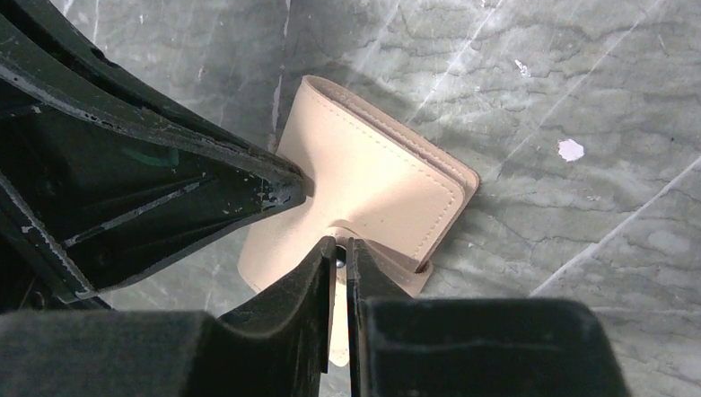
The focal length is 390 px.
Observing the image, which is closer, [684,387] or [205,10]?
[684,387]

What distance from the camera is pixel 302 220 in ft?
0.536

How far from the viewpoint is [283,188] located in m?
0.148

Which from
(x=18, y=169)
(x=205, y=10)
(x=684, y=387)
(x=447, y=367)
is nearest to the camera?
(x=447, y=367)

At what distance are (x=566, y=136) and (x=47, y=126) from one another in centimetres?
15.2

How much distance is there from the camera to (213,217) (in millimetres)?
144

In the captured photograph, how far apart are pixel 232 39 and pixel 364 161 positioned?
9.0 cm

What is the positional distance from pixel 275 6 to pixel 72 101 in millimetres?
90

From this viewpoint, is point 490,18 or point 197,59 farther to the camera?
point 197,59

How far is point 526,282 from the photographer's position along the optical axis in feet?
0.464

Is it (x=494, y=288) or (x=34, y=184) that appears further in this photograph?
(x=494, y=288)

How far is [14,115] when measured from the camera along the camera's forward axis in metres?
0.099

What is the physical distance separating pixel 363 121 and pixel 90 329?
115 millimetres

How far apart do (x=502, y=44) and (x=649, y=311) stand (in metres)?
0.099

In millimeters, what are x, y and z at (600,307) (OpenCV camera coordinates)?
(86, 37, 131)

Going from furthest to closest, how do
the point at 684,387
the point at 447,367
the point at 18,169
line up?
the point at 684,387, the point at 18,169, the point at 447,367

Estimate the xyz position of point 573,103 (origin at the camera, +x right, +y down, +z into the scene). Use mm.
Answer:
(69, -29, 118)

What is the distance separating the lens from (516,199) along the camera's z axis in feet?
0.442

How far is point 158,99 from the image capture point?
0.131m

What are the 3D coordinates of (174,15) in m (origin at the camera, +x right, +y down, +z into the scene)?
(-0.085, -0.089, 0.189)

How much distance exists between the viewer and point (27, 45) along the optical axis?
100mm

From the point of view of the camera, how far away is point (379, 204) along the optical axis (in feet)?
0.465

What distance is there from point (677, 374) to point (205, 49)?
22.7cm
